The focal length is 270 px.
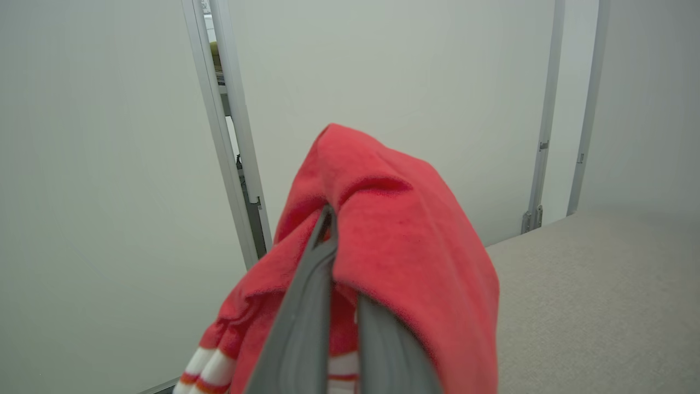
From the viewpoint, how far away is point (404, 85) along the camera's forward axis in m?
0.699

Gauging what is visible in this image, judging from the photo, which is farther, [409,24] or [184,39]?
[409,24]

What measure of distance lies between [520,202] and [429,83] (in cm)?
68.0

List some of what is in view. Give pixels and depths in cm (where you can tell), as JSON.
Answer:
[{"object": "hanging garment", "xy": [394, 230]}, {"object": "seat", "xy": [591, 301], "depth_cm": 41.2}]

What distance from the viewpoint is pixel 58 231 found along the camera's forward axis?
0.487 m

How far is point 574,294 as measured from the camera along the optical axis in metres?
0.430

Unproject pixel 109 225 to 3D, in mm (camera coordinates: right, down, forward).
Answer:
(-478, 60, 523)

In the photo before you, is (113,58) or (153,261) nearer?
(113,58)

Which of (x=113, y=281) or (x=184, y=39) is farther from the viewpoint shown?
(x=113, y=281)

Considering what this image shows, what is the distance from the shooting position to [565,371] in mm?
315

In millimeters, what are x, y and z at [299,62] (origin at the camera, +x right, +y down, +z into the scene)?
(-104, -290, 581)

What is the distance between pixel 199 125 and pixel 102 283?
39.3 centimetres

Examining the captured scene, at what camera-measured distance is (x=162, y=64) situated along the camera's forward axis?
48.4 centimetres

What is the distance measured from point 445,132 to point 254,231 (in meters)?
0.610

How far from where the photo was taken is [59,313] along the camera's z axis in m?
0.523

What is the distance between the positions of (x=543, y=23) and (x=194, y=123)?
3.480 feet

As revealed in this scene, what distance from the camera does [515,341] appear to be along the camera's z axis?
1.193ft

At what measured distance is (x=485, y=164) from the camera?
36.12 inches
